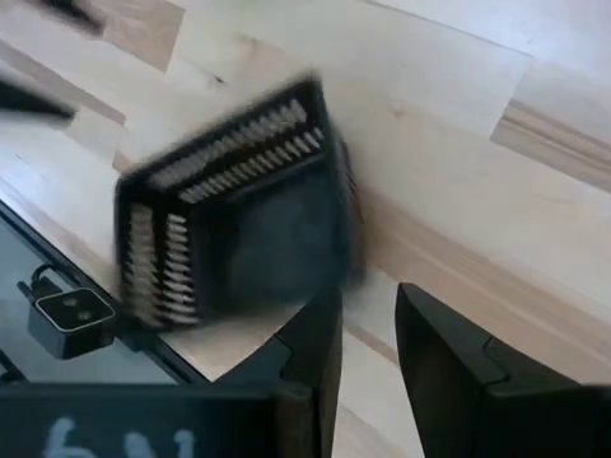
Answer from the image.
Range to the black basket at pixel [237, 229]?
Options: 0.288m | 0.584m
0.288m
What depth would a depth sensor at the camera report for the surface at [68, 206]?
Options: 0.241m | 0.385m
0.385m
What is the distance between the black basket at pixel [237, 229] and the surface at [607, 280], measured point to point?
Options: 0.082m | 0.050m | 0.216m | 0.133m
0.216m
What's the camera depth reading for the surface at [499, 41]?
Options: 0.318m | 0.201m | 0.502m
0.201m
